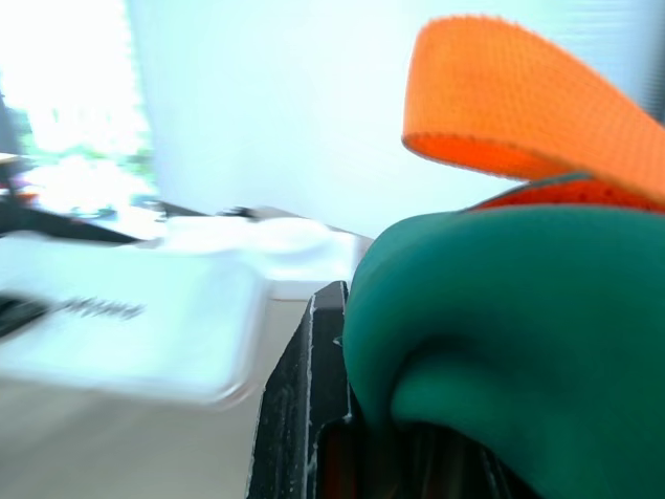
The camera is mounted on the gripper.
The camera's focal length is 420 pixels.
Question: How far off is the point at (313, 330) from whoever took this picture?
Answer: about 7.1 centimetres

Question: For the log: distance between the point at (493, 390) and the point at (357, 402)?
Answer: about 1.9 centimetres

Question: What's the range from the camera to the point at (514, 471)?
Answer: about 5.4 centimetres

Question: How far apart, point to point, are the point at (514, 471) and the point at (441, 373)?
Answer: about 1.5 centimetres

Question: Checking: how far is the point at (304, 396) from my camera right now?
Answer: about 6.0 centimetres

